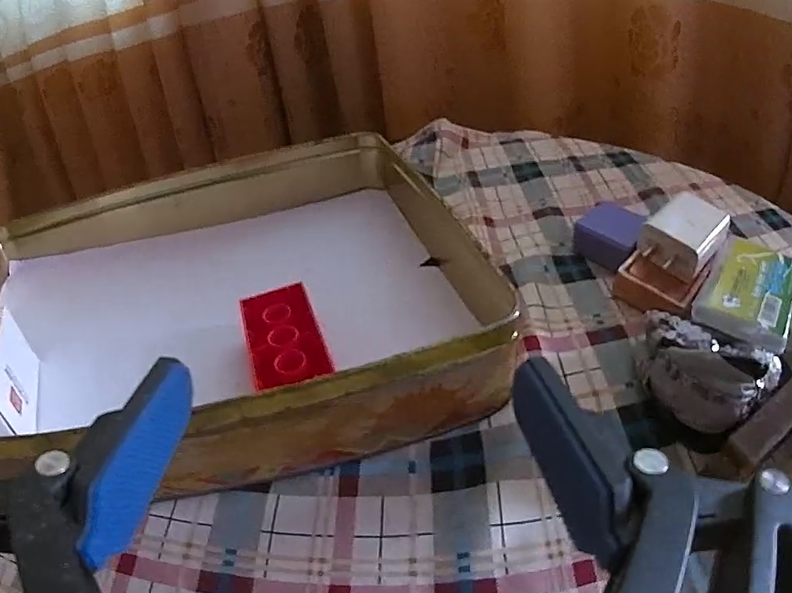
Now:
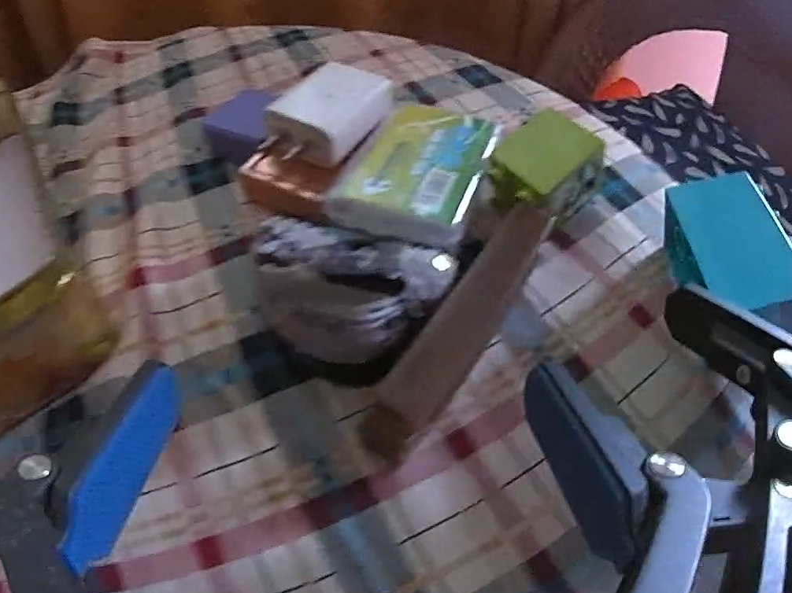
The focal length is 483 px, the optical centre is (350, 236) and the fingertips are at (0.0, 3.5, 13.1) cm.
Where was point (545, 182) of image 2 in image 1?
out of view
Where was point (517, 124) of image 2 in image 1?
out of view
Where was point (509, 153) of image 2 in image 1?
out of view
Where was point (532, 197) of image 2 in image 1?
out of view
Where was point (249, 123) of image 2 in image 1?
[617, 231]
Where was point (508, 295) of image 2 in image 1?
out of view
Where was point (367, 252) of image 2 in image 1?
[730, 349]
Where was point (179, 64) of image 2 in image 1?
[527, 163]
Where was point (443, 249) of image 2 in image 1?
[776, 354]
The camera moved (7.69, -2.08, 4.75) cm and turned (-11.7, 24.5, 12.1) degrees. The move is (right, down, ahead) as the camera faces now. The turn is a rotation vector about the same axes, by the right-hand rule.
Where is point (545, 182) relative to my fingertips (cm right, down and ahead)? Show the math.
Same point in image 1: out of view, so can't triangulate
Estimated depth ≈ 16.6 cm
Right of the camera ≈ 7.2 cm
Down from the camera ≈ -2.0 cm
Offset = (right, down, depth) − fingertips = (7.2, -2.0, 16.6) − (0.0, 3.5, 13.1) = (7.2, -5.5, 3.5) cm
If I closed now, would that point be between the fingertips? no
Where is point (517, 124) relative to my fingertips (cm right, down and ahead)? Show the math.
Same point in image 1: out of view, so can't triangulate
Estimated depth ≈ 23.0 cm
Right of the camera ≈ 8.5 cm
Down from the camera ≈ -5.7 cm
Offset = (right, down, depth) − fingertips = (8.5, -5.7, 23.0) − (0.0, 3.5, 13.1) = (8.5, -9.2, 9.9) cm
If I closed now, would that point be between the fingertips? no
